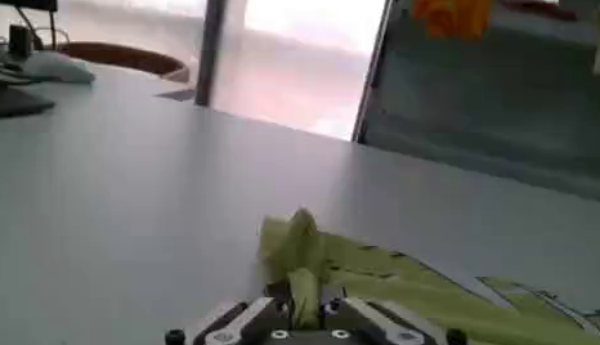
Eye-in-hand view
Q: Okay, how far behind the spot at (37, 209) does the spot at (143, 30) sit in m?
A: Approximately 1.60 meters
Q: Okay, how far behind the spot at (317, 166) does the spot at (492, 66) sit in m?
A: Approximately 0.96 meters
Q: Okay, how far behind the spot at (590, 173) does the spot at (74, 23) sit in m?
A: Approximately 0.66 meters
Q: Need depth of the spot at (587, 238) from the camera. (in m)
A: Approximately 0.43 meters
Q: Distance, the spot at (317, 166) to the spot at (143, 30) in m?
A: Approximately 1.66 meters
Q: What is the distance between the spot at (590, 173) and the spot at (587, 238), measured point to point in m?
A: Approximately 0.97 meters
